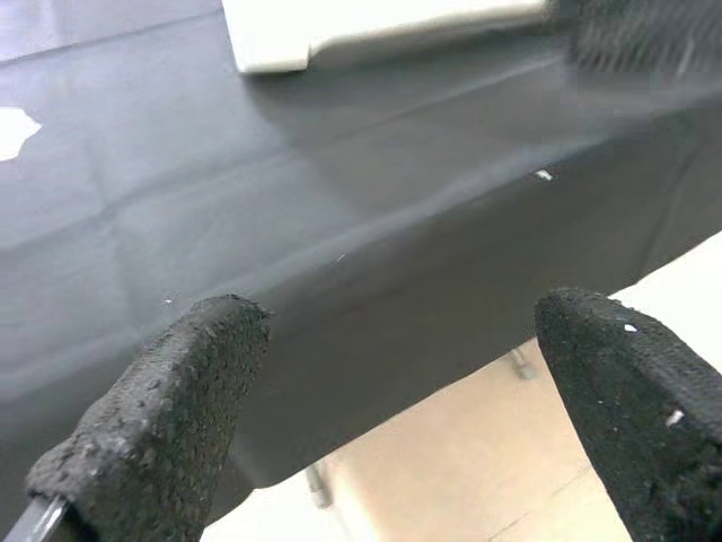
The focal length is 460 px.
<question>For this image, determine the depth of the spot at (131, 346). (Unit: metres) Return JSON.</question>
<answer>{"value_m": 0.163}</answer>
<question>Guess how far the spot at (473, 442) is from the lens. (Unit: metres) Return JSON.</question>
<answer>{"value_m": 0.853}</answer>
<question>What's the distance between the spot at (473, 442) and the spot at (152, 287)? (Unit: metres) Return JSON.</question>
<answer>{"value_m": 0.794}</answer>
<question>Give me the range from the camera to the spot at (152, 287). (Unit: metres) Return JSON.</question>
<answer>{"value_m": 0.180}</answer>
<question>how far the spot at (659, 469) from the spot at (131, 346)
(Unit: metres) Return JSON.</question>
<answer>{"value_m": 0.158}</answer>
